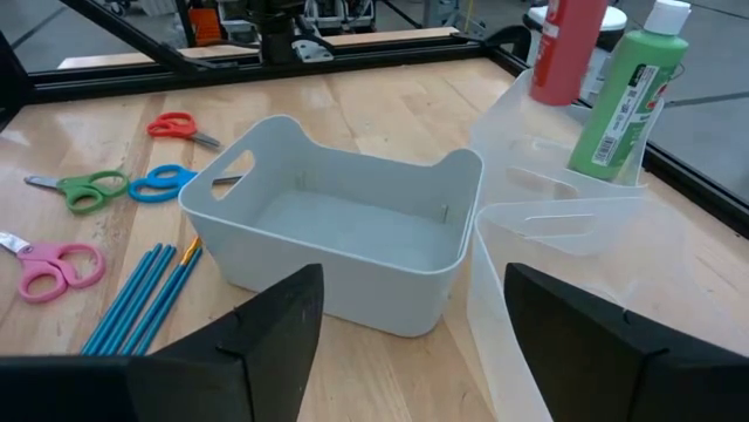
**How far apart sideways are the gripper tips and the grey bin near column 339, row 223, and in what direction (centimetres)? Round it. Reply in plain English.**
To line the gripper up with the grey bin near column 339, row 223, it needs to move 4 centimetres left.

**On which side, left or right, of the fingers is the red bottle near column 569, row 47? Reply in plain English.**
To grasp the red bottle near column 569, row 47, the jaws have to slide right.

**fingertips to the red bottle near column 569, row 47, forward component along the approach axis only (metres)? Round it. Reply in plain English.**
The forward offset of the red bottle near column 569, row 47 from the gripper's fingertips along the approach axis is 0.28 metres.

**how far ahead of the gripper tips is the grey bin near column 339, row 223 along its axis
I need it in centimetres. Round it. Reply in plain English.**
The fingertips would draw level with the grey bin near column 339, row 223 after a forward move of 23 centimetres.

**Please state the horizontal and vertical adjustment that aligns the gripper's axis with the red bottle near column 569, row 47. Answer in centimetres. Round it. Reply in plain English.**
In gripper coordinates, pointing the fingers straight at the red bottle near column 569, row 47 calls for a shift of 17 centimetres right and 8 centimetres up.

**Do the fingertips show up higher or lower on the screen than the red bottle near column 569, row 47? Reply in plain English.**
In the photo, the fingertips appear lower than the red bottle near column 569, row 47.

